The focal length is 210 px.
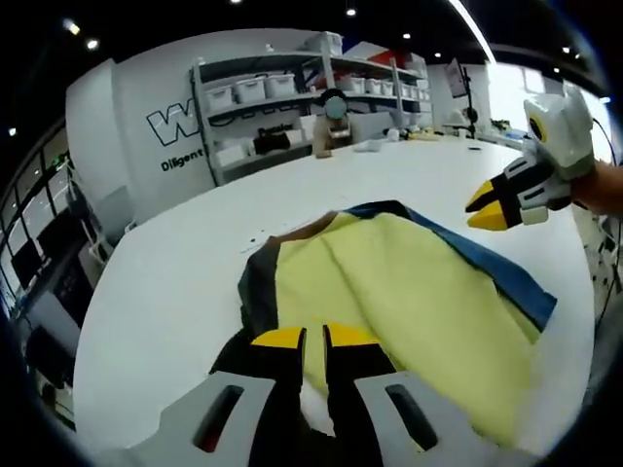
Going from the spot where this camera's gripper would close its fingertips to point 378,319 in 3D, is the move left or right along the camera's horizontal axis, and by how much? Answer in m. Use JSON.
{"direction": "right", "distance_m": 0.061}

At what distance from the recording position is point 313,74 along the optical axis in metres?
2.387

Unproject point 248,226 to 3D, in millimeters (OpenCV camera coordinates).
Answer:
(-146, -16, 433)

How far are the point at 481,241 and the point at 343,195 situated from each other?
0.330 m

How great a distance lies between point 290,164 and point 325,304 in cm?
82.6

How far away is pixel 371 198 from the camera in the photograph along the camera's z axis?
45.0 centimetres

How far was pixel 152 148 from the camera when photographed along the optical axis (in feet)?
5.273

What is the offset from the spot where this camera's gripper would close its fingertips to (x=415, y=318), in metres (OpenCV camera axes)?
(0.097, 0.030, 0.044)

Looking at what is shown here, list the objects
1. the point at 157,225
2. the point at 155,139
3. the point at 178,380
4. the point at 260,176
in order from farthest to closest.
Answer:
1. the point at 155,139
2. the point at 260,176
3. the point at 157,225
4. the point at 178,380

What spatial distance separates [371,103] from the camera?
315.0 centimetres

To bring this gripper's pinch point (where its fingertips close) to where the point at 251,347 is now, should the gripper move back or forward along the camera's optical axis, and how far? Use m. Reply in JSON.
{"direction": "back", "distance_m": 0.046}

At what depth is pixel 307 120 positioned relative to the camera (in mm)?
2118

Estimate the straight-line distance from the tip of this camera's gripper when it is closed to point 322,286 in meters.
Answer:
0.119

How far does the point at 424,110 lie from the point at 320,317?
5044mm

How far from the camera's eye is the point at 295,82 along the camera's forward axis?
7.601 feet

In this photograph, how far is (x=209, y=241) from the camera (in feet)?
1.323

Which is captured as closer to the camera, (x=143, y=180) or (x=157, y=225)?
(x=157, y=225)

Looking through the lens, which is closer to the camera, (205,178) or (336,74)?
(205,178)

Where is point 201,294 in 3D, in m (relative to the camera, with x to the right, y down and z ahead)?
(-0.172, 0.091, 0.266)

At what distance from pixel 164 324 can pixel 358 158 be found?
0.875m

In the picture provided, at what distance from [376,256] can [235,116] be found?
255.0cm

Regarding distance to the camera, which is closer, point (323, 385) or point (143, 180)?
point (323, 385)

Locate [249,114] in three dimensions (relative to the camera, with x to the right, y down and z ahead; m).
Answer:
(-0.824, -1.484, 2.172)

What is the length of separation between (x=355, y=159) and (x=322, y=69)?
217.7 cm

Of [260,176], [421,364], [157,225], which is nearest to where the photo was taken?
[421,364]

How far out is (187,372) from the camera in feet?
0.511

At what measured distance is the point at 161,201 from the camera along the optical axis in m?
1.863
